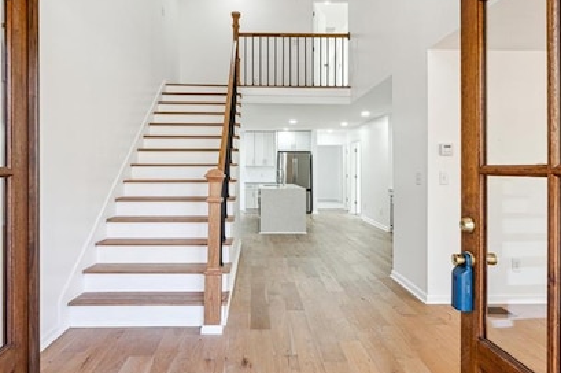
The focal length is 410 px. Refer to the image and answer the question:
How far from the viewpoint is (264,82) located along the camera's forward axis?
8144 mm

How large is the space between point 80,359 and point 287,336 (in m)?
1.30

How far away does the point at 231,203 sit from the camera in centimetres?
426

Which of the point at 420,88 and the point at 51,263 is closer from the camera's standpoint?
the point at 51,263

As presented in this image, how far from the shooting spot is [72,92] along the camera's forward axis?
299cm

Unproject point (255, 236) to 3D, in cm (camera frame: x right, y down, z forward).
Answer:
(-43, 85, 712)

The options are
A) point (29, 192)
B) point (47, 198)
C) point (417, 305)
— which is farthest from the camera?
point (417, 305)

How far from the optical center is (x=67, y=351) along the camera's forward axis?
2.60 m

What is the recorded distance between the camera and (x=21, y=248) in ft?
3.89

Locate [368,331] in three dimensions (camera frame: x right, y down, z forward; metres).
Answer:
(0.62, 1.02, 2.98)

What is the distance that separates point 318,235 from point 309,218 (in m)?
2.36

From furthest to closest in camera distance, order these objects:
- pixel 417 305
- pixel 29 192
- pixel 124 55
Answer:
1. pixel 124 55
2. pixel 417 305
3. pixel 29 192

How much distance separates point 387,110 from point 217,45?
3.55m

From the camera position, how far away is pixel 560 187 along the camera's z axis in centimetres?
93

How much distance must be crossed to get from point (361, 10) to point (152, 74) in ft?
9.77

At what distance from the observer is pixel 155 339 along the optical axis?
2.79 m

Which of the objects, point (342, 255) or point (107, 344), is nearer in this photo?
point (107, 344)

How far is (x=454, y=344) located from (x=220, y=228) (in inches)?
68.3

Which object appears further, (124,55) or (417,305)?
(124,55)

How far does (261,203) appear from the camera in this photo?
7489 mm

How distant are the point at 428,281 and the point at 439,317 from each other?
0.39m

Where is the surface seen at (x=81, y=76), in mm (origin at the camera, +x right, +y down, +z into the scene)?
(-1550, -861, 3156)

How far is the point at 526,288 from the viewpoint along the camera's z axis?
116 cm
